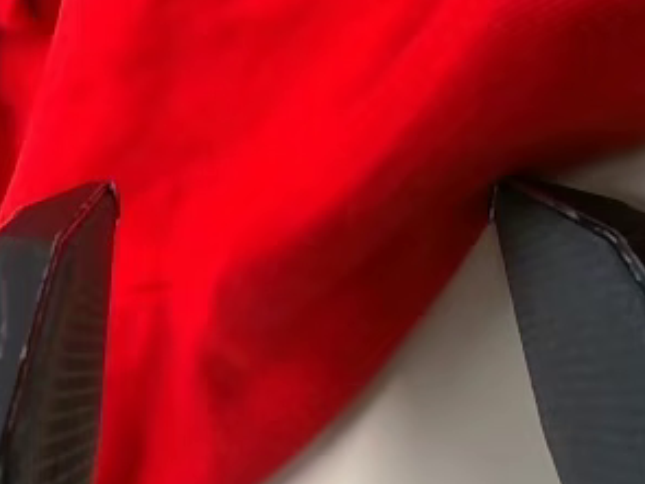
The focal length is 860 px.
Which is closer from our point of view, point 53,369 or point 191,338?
point 53,369

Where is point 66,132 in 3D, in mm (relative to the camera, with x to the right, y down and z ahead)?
(-38, -16, 124)

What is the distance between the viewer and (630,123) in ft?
0.272

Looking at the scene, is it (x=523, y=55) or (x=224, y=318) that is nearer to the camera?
(x=523, y=55)

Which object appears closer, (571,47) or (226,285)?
(571,47)

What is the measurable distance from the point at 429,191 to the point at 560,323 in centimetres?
1.7

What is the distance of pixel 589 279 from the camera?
78 mm

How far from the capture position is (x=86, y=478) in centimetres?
7.9

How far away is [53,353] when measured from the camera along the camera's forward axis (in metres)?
0.067

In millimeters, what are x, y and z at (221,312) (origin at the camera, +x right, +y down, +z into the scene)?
(-12, 8, 107)

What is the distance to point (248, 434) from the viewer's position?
0.112m

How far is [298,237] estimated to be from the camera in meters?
0.094

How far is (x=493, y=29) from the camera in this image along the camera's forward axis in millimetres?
76

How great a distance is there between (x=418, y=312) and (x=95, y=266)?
3.9cm

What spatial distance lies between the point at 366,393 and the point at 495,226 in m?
0.027

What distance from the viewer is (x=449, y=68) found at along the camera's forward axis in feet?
0.262

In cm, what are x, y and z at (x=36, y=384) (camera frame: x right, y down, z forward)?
(-2.1, 1.1, 6.3)

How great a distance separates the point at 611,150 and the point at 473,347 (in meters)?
0.027

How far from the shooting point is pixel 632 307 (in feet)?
0.239
